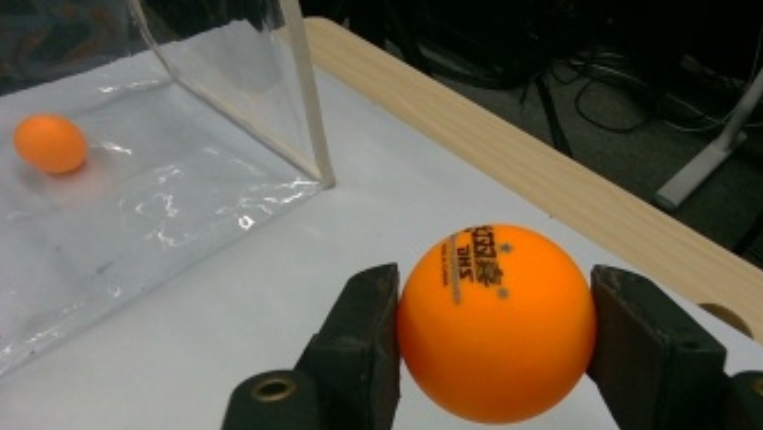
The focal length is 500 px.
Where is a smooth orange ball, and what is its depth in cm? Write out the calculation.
Pixel: (51, 141)
Edges: (35, 167), (65, 121)
Size in pixels = √((65 − 35)² + (167 − 121)²) = 55 px
Actual size ≈ 3.8 cm
Depth = focal length × actual size / size in pixels = 500 × 3.8 / 55 = 34.5 cm
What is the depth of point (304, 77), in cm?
31.4
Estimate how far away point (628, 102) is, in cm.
167.1
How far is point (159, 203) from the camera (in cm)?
35.8
